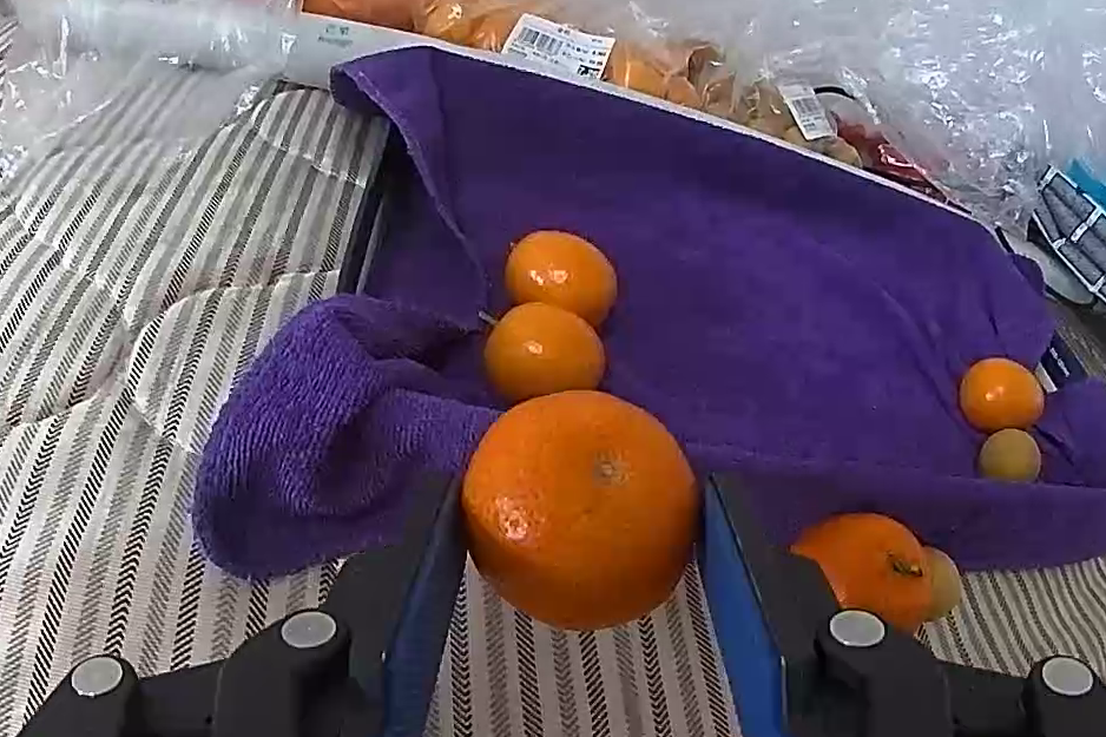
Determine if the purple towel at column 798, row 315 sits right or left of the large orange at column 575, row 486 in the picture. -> Right.
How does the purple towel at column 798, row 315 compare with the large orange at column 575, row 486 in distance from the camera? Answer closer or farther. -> Farther.
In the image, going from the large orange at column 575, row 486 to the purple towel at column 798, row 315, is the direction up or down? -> Up.
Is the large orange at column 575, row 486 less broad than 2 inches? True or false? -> True.
